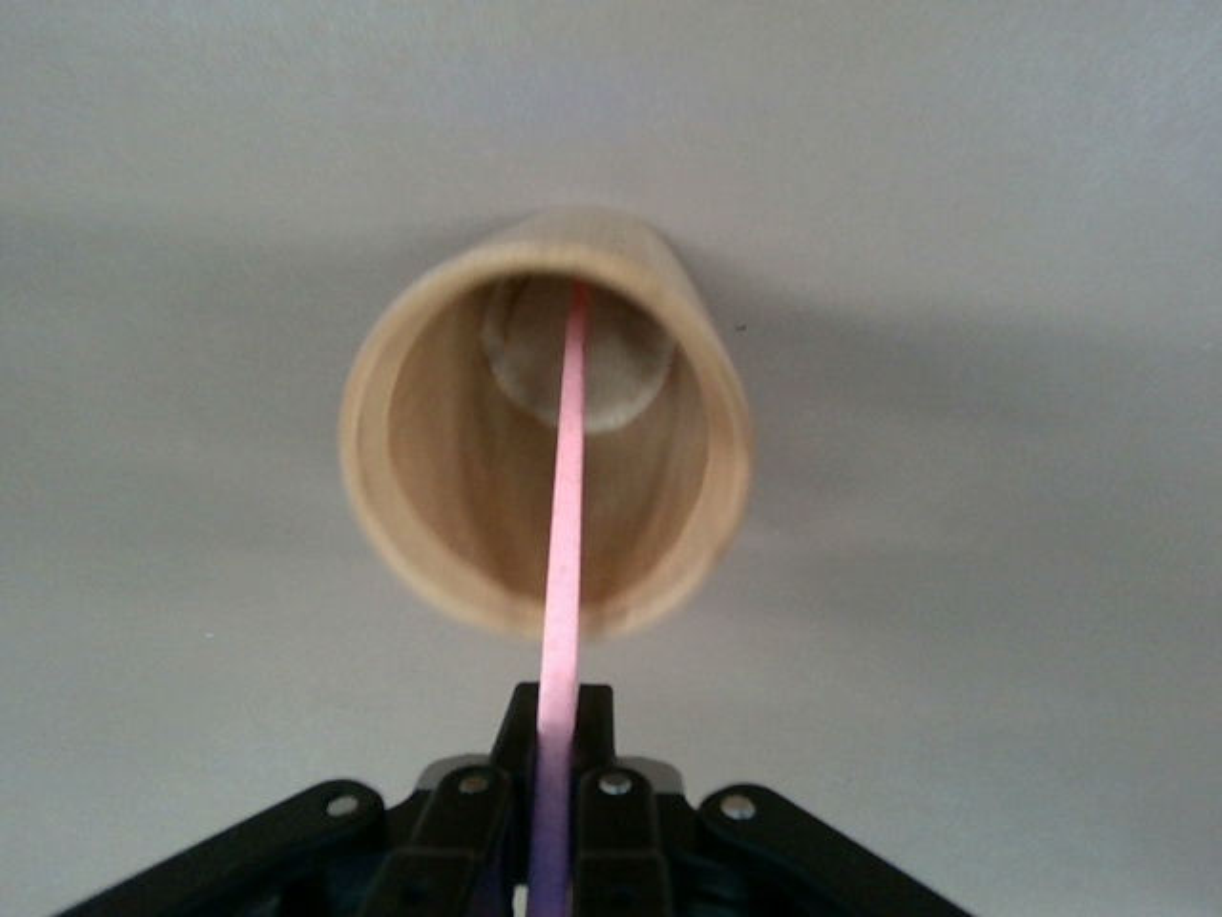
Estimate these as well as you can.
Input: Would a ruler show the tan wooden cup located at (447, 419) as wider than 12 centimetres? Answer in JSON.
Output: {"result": false}
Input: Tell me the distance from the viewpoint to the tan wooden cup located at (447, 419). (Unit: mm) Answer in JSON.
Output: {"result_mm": 201}
